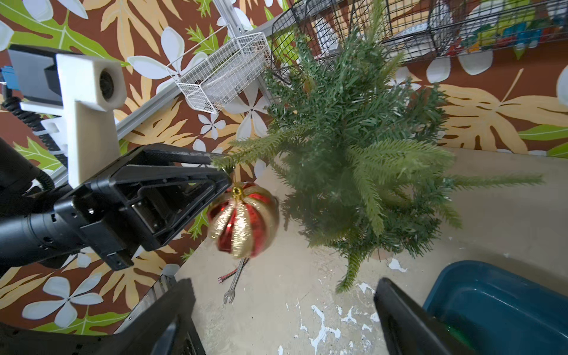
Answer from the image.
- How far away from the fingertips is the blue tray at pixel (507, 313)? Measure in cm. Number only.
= 39.5
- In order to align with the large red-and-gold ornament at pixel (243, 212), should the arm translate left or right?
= left
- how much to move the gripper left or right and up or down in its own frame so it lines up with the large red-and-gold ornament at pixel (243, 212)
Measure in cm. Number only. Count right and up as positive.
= [-3.8, -2.3]
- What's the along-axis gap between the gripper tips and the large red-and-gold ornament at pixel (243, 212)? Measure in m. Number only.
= 0.089
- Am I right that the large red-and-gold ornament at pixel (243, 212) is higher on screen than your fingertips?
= yes
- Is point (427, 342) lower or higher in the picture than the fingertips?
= lower
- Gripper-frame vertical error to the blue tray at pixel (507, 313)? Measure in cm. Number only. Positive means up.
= -20.2
